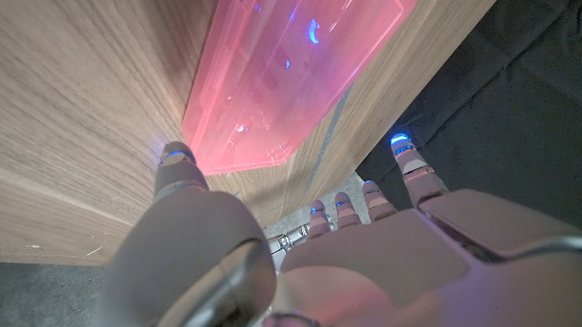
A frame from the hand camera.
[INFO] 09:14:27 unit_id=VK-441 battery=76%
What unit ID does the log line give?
The unit ID is VK-441.
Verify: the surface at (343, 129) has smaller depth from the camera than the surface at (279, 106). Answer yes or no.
No.
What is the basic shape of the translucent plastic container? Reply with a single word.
Rectangular
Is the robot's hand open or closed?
The hand is open, with its fingers spread apart.
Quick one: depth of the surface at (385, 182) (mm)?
898
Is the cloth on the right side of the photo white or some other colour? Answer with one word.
Black
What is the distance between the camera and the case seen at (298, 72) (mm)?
232
